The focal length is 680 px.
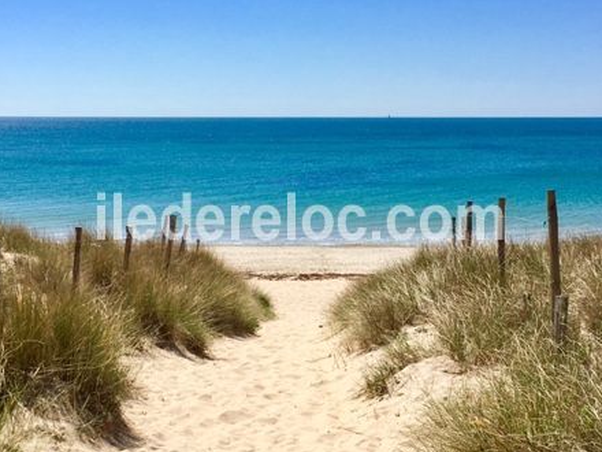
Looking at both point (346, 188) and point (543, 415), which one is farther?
point (346, 188)

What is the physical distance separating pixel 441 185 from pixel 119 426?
45860 millimetres

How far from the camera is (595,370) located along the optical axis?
4577 millimetres

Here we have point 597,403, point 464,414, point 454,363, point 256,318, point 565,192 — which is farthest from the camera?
point 565,192

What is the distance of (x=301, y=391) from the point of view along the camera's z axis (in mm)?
8248

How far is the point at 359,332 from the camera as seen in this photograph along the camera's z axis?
9.48m

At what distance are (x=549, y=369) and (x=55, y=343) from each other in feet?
13.2

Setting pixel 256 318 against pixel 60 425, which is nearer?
pixel 60 425

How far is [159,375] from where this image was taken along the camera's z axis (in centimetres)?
810

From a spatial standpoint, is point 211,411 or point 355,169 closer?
point 211,411

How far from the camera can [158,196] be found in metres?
42.2

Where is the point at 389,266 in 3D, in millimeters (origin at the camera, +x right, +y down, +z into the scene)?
(1681, 769, 12926)

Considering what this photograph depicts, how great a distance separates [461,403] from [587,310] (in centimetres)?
278

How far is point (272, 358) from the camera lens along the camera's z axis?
1007 cm

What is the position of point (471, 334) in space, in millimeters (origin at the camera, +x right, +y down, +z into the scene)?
(1727, 1102, 6887)

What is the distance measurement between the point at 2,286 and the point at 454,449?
5852 millimetres

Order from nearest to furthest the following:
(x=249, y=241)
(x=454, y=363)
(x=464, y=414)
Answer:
(x=464, y=414), (x=454, y=363), (x=249, y=241)

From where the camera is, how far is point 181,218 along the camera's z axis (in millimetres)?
32686

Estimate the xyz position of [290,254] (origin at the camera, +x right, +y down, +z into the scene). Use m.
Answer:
(-0.40, 1.09, 26.41)

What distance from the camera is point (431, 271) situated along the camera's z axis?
9.57 metres

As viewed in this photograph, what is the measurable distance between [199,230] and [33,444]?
26.2m

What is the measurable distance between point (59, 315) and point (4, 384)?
815 millimetres

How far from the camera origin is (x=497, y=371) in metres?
6.04
